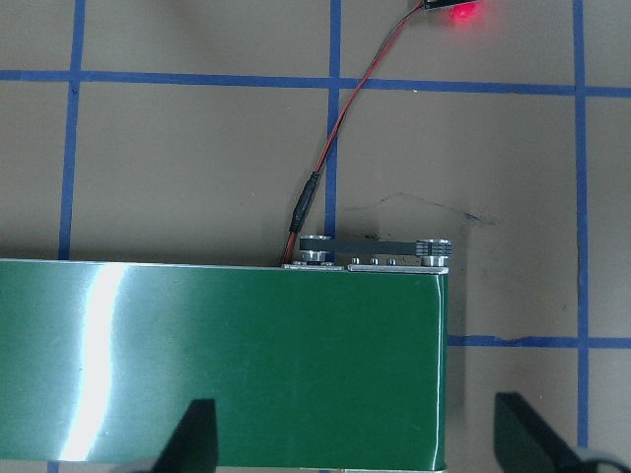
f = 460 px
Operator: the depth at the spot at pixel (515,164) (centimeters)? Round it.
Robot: roughly 43 centimeters
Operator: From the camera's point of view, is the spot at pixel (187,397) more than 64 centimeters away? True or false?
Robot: false
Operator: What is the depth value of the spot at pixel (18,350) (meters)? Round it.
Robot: roughly 0.35 meters
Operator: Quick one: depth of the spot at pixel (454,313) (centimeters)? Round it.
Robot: roughly 43 centimeters
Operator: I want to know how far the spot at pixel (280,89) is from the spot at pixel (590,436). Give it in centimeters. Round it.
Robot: roughly 44 centimeters
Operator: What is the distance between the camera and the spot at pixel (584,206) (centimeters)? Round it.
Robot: roughly 43 centimeters
